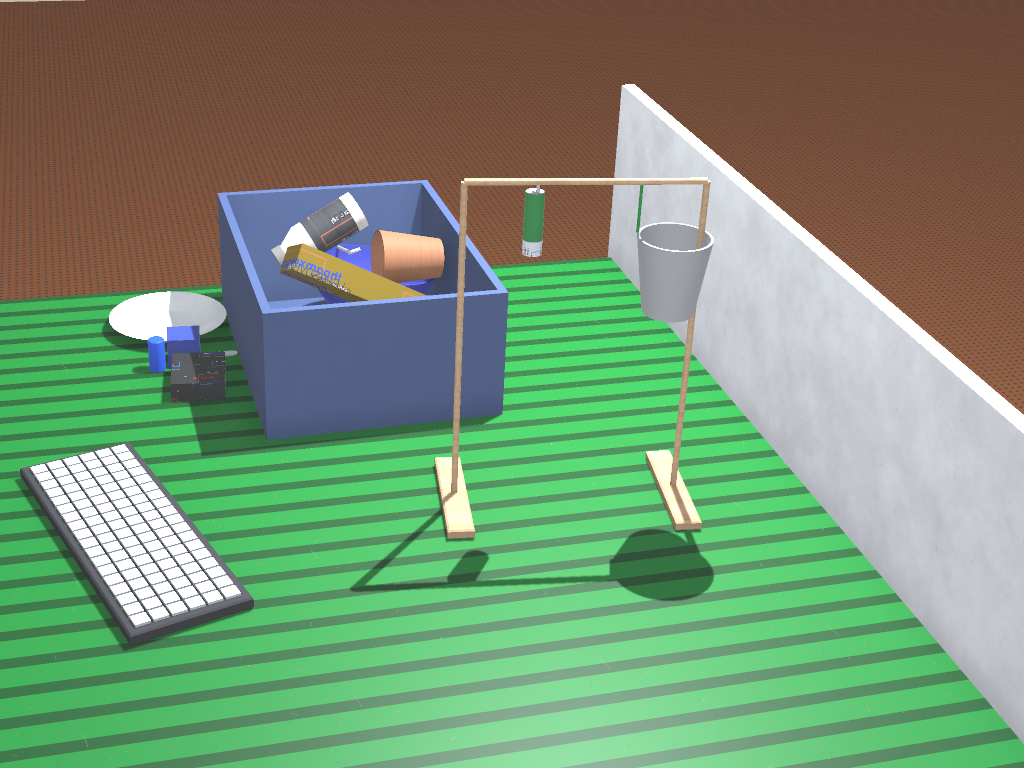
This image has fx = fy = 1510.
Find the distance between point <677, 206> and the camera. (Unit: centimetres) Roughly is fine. 210
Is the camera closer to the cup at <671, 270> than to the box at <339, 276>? Yep
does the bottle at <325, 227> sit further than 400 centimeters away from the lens Nope
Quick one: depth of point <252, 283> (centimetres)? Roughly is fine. 183
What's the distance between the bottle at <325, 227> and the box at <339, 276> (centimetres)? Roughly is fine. 16
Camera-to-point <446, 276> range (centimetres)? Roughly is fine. 208
